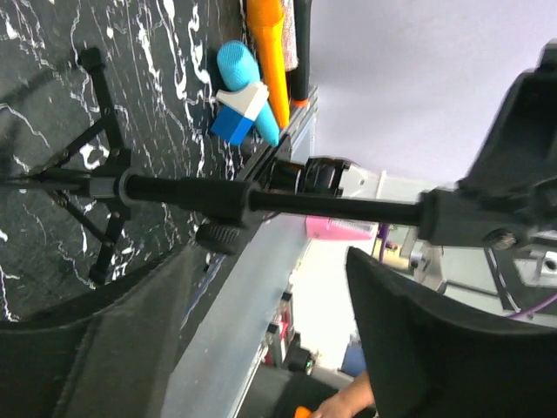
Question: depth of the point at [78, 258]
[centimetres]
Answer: Approx. 28.7 centimetres

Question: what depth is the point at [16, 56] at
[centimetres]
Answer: Approx. 20.8 centimetres

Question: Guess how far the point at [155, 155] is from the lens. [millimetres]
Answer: Approx. 348 millimetres

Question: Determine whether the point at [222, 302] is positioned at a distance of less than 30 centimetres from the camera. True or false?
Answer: False

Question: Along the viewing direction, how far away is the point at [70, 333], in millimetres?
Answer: Approx. 61 millimetres

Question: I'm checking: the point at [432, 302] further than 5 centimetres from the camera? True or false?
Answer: True

